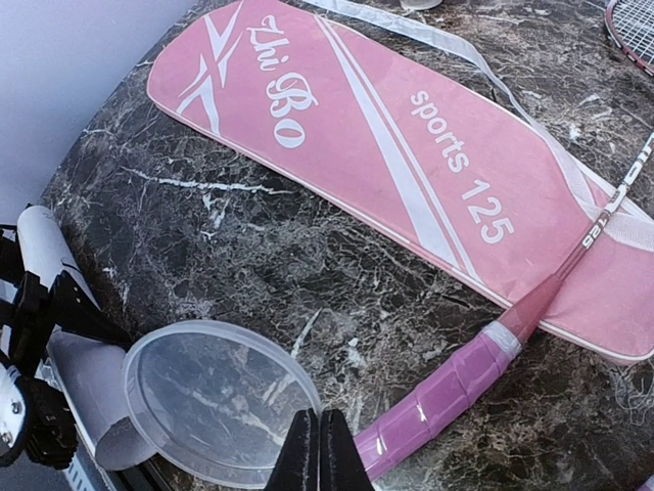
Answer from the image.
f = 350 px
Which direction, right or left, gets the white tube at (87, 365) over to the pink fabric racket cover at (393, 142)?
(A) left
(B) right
(B) right
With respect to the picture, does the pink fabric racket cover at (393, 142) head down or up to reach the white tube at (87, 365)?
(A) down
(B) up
(A) down
